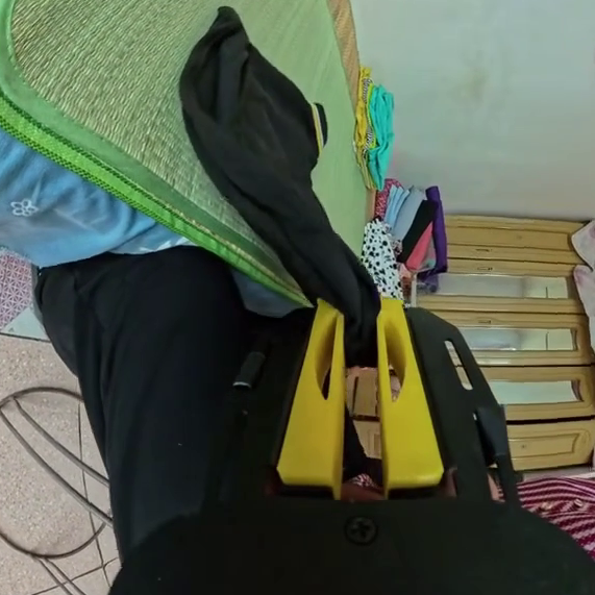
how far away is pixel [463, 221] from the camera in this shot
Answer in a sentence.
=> That's 172.3 centimetres.
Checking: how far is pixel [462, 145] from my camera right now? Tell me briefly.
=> Somewhere near 116.6 centimetres.
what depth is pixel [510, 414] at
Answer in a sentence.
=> That's 133.4 centimetres.
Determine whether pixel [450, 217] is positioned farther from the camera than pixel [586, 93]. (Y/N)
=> Y
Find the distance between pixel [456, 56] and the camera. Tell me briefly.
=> Approximately 72.9 centimetres.
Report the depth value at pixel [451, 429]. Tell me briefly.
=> 6.3 centimetres.
